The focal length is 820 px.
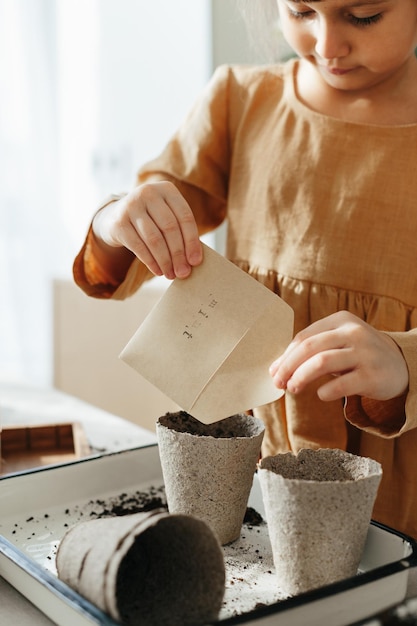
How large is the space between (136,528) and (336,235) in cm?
47

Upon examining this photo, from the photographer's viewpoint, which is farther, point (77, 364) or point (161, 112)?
point (161, 112)

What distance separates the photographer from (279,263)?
3.12 feet

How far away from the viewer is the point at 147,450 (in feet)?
2.90

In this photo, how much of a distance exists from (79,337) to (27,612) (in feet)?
4.08

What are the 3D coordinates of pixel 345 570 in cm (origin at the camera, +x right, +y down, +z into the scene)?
(10, 19, 61)

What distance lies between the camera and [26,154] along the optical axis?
129 inches

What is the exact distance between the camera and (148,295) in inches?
65.3

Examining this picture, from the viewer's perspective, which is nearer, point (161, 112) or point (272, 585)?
point (272, 585)

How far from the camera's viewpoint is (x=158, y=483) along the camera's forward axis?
873mm

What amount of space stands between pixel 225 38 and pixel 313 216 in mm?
1917

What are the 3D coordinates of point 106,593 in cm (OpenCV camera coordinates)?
(-7, 18, 52)

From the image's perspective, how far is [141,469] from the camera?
874mm

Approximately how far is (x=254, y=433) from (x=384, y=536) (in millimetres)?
145

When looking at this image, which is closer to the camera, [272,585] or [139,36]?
[272,585]

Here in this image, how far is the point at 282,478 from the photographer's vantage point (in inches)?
22.9

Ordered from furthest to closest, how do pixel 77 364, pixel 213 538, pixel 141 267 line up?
pixel 77 364 → pixel 141 267 → pixel 213 538

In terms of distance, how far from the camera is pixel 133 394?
5.61 feet

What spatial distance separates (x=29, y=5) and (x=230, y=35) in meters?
1.02

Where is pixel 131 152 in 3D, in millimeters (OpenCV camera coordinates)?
(-310, -647, 3295)

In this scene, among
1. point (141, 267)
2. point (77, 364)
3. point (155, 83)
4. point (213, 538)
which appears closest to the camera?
point (213, 538)

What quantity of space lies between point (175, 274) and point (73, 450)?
0.44 metres

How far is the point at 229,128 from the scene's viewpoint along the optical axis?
104 cm
